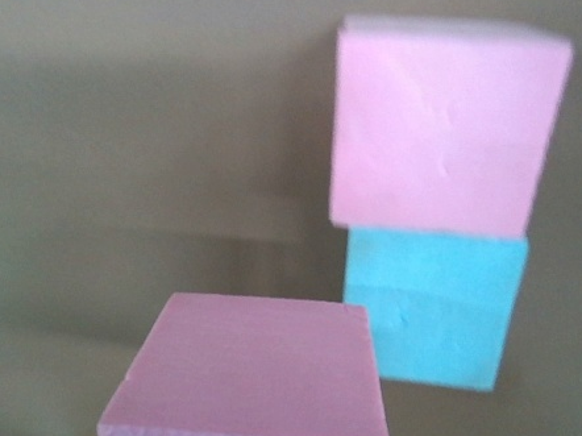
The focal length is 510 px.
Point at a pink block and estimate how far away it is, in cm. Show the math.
Location: (449, 102)
Opposite edges: (336, 118), (550, 133)
Apparent size = sqrt((550 - 336)^2 + (133 - 118)^2) = 215 px
Actual size: about 6.1 cm
Distance = focal length * actual size / apparent size = 510 * 6.1 / 215 = 14.5 cm
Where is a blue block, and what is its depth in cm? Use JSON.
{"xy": [437, 293], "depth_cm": 17.5}
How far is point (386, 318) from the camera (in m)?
0.18
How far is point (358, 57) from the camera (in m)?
0.14
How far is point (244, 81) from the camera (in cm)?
20.8
